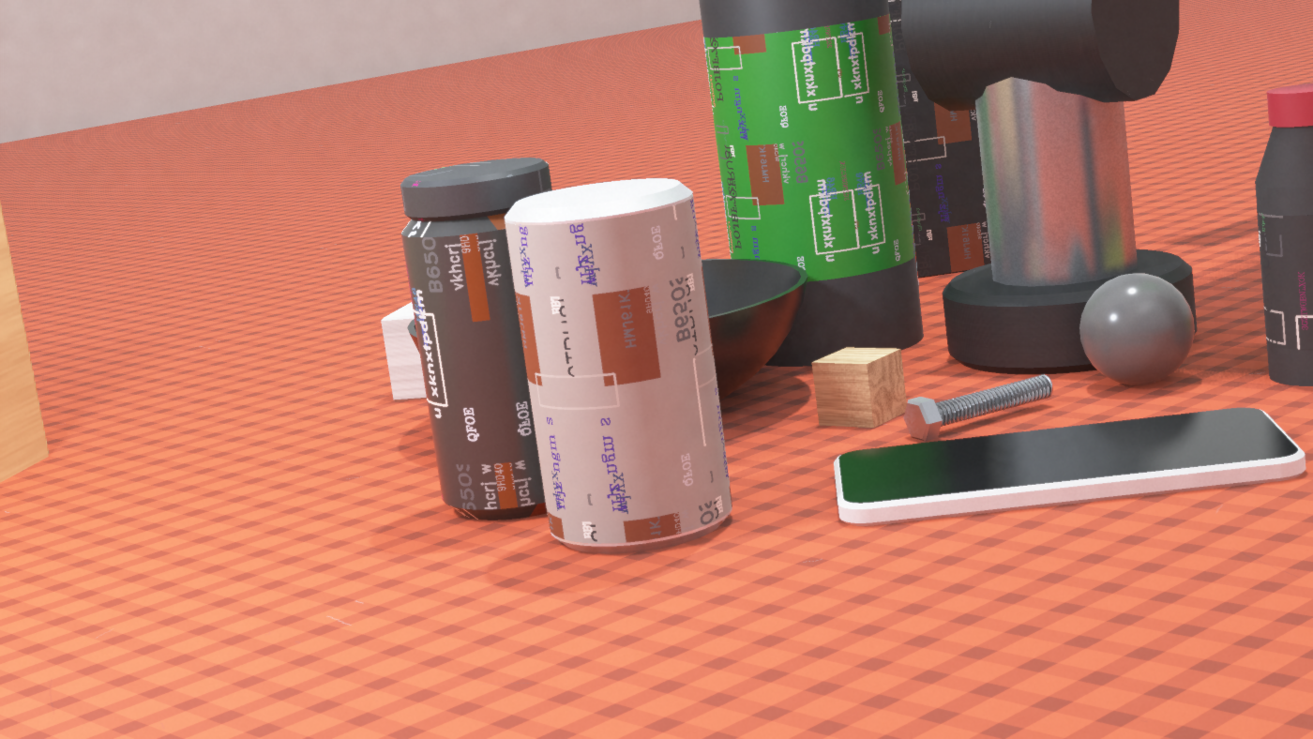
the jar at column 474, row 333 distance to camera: 790 mm
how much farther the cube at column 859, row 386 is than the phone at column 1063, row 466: 123 mm
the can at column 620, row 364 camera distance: 729 mm
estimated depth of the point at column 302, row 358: 1198 mm
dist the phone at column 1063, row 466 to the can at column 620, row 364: 160 mm
